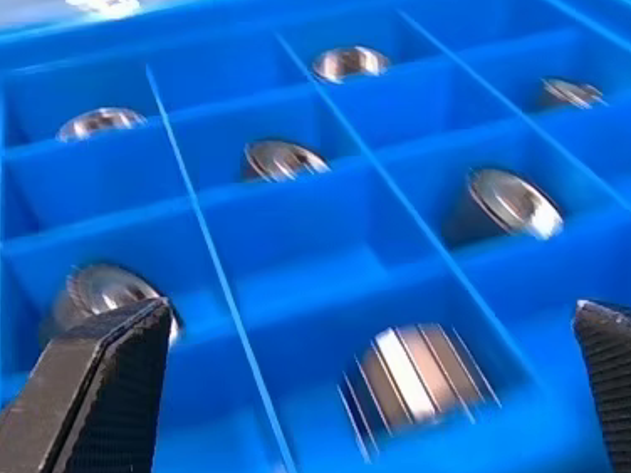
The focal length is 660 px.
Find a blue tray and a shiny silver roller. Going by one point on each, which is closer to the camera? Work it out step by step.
Blue tray: at (282, 275), depth: about 20.8 cm
Shiny silver roller: at (417, 373), depth: about 14.8 cm
Depths: 14.8 < 20.8
Closer to the camera: shiny silver roller
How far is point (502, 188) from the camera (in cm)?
19.9
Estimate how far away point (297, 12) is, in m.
0.26
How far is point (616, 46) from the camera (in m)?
0.23
